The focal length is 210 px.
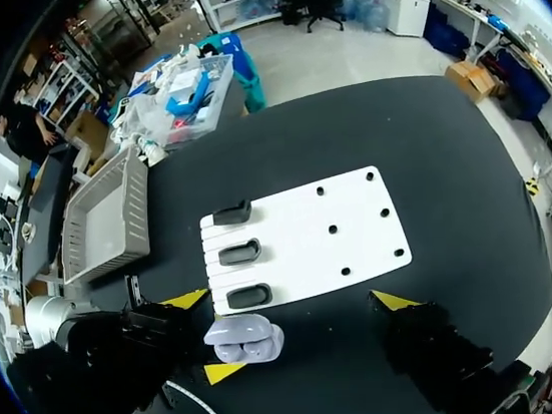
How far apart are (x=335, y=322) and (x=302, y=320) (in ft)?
0.152

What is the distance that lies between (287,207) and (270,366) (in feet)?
0.805

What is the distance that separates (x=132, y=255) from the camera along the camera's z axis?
0.323 meters

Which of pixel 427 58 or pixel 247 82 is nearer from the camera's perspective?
pixel 247 82

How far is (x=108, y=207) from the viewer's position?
44.1cm

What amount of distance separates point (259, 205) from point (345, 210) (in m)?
0.128

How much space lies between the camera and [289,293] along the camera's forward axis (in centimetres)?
27.5

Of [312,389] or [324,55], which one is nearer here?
[312,389]

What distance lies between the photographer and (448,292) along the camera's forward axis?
0.721 ft

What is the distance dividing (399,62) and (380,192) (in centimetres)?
202.4

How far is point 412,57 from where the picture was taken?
1402 millimetres

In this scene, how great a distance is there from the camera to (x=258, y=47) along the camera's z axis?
186.9cm

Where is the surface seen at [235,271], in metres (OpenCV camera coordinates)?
(-0.060, 0.095, 0.300)

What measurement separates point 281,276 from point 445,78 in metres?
0.634

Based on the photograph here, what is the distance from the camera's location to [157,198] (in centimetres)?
39.7

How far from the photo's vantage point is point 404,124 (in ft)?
1.074

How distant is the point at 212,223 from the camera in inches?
13.16

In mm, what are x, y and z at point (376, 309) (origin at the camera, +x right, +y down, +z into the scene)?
(46, 47, 82)

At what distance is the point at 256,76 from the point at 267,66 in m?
0.706

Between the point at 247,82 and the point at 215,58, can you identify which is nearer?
the point at 215,58

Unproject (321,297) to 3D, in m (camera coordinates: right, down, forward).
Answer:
(0.061, 0.124, 0.268)

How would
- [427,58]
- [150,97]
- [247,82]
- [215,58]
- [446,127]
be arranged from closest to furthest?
[446,127], [215,58], [150,97], [247,82], [427,58]

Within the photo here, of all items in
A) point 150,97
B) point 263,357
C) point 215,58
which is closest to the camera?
point 263,357
